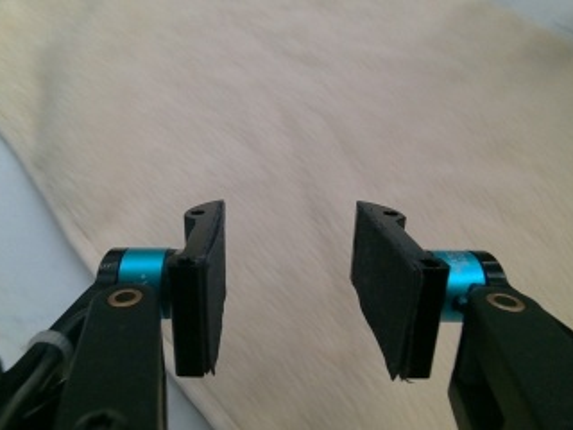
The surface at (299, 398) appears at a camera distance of 14.1 cm.
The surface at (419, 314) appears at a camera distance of 7.5 cm.
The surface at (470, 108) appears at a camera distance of 24.7 cm.
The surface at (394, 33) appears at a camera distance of 28.5 cm.
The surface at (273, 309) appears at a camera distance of 15.8 cm.
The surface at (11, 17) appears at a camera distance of 24.1 cm.
